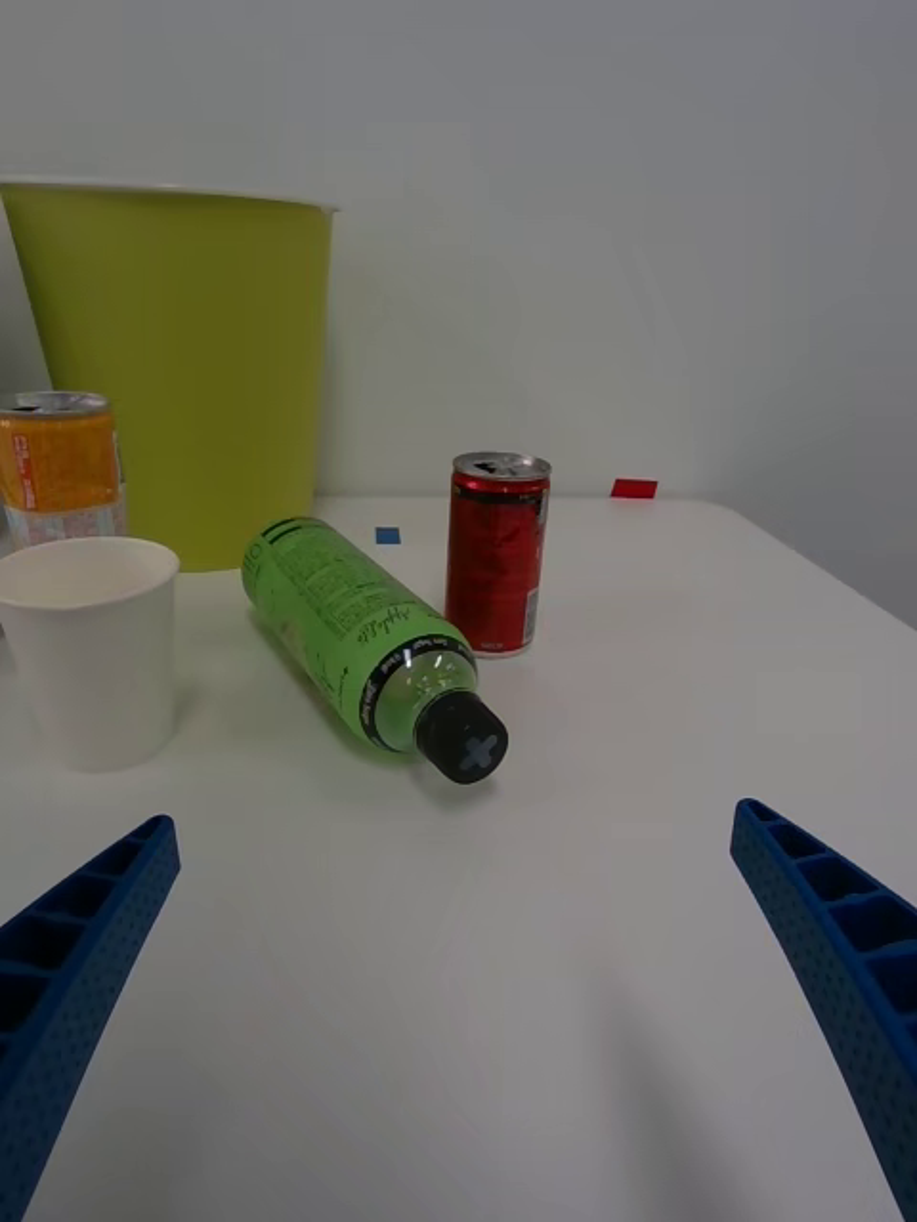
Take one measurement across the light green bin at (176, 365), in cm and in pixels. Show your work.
True size: about 16.8 cm
Opposite edges: (49, 372), (320, 390)
Apparent size = sqrt((320 - 49)^2 + (390 - 372)^2) = 272 px
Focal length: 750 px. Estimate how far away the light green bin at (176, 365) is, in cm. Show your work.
Distance from the camera = focal length * true size / apparent size = 750 * 16.8 / 272 = 46.3 cm
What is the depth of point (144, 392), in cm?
44.2
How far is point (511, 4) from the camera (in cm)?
52.7
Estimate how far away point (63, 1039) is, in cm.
9.6
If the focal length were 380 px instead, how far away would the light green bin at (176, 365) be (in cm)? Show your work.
Distance from the camera = focal length * true size / apparent size = 380 * 16.8 / 272 = 23.5 cm
